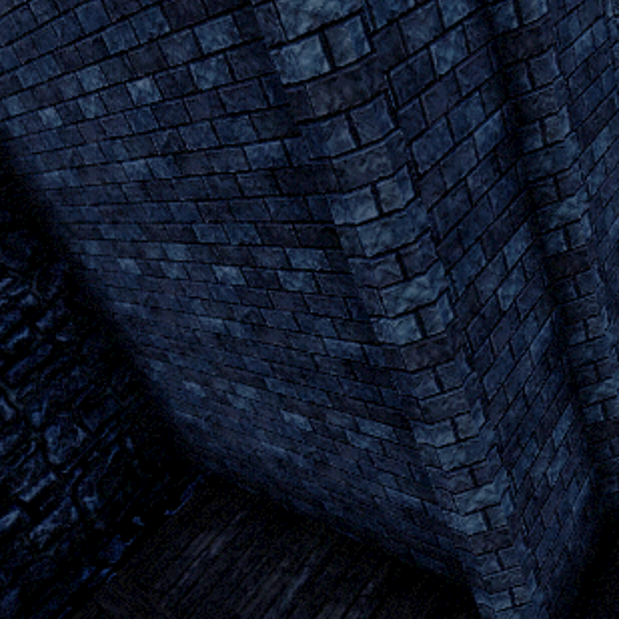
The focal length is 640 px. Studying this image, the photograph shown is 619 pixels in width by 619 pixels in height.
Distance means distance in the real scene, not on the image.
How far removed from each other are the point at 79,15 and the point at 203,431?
4.55m

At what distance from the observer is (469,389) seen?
3765 millimetres

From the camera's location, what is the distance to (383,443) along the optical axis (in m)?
4.97

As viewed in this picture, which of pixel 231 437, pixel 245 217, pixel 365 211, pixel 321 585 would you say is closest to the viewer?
pixel 365 211

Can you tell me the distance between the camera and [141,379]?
754 cm

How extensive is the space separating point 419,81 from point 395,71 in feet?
0.66

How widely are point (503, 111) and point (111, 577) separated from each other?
6120 millimetres

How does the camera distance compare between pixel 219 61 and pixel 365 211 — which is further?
pixel 219 61

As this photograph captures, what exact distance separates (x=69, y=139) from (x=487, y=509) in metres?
4.30

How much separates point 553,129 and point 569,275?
103cm

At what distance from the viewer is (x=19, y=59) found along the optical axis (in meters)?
5.03

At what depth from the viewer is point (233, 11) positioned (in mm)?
3334

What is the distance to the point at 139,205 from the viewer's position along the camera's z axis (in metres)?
5.19

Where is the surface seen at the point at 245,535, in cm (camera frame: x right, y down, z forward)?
(-69, 231, 684)

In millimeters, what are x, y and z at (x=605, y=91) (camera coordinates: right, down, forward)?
(2244, -1683, 4872)

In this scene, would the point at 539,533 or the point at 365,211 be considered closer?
the point at 365,211

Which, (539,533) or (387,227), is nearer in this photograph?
(387,227)

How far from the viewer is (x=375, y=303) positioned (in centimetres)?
346

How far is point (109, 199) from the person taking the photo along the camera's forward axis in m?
5.46

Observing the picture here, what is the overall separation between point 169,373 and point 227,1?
4391 millimetres

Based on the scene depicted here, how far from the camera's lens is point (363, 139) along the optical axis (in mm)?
2969

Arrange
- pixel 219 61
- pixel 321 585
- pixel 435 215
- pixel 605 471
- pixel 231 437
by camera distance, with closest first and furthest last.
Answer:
pixel 435 215
pixel 219 61
pixel 605 471
pixel 321 585
pixel 231 437

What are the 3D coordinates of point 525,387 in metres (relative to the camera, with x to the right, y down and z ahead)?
(1.39, 0.48, 4.28)
